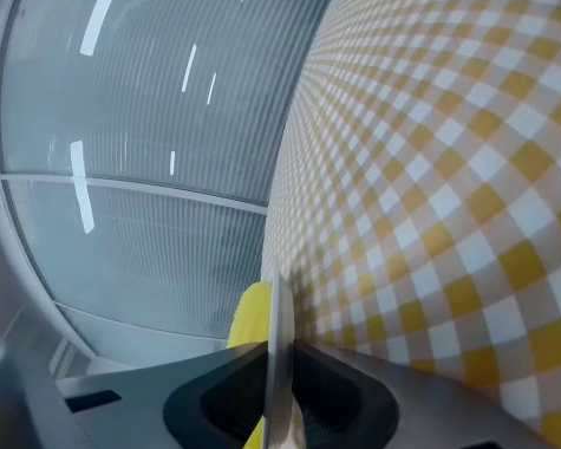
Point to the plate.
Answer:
(274, 342)

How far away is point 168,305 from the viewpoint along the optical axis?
90.8cm

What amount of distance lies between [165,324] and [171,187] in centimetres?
97.4

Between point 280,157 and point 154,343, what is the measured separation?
1.676 metres

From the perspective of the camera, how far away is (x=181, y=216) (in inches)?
27.05

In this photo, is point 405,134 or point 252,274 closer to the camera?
point 405,134

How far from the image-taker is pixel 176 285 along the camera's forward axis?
0.844 metres

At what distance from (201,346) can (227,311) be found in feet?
1.862

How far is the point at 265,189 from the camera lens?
680mm

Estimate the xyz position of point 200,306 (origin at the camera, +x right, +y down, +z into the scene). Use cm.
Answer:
(-48.6, 47.8, 94.0)

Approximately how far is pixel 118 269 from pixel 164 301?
322mm

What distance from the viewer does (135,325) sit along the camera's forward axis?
97.1cm

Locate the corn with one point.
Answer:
(252, 313)

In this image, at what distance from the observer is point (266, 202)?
70.6 centimetres

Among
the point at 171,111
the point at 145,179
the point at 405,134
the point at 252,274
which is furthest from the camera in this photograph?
the point at 252,274

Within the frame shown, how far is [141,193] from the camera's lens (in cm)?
61.6

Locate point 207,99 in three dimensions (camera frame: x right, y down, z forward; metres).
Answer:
(-0.233, -0.409, 0.512)

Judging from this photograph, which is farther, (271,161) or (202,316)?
(202,316)

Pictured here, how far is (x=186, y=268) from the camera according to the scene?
0.805m
